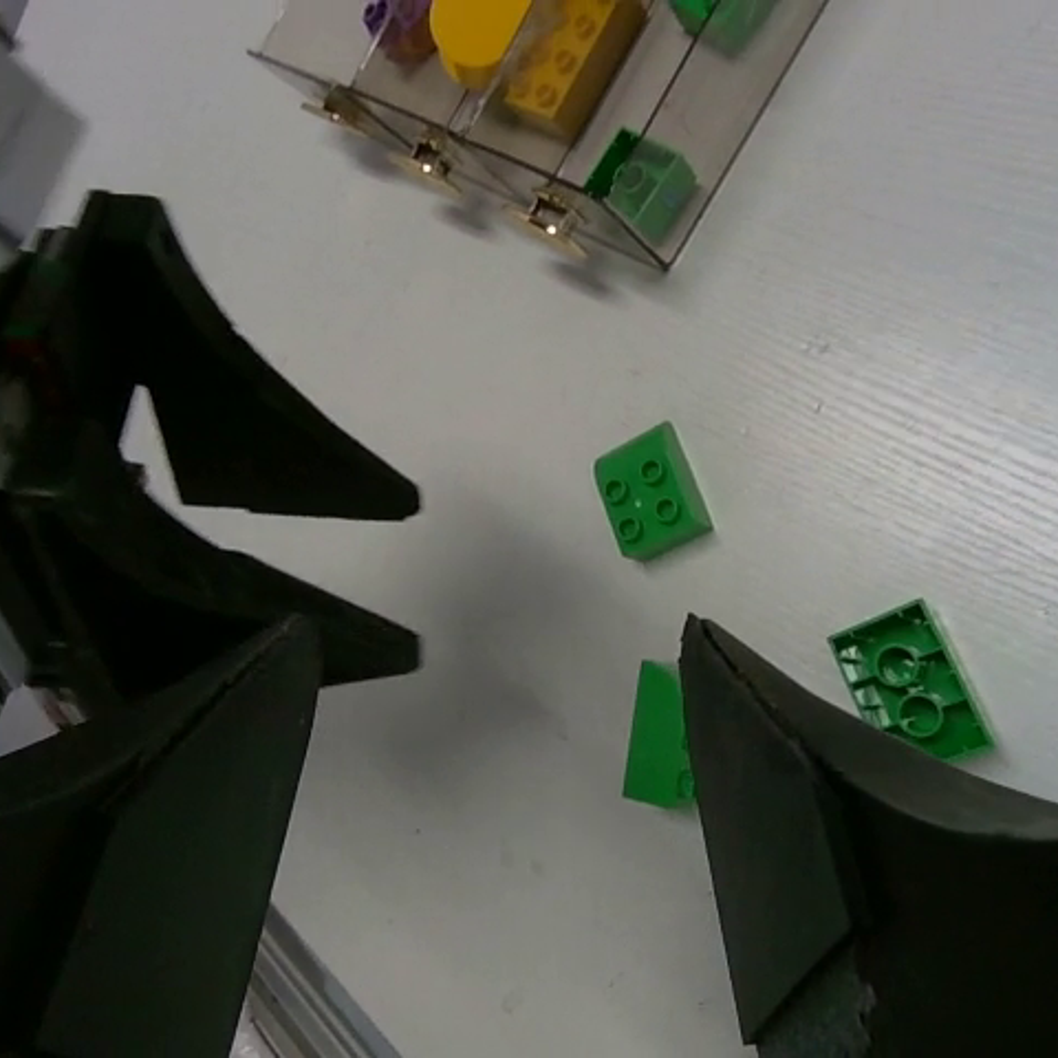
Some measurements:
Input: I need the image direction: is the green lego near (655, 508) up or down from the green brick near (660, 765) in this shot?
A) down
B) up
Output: B) up
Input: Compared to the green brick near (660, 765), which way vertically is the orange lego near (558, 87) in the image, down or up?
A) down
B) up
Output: B) up
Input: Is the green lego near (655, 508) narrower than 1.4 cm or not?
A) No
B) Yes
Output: A) No
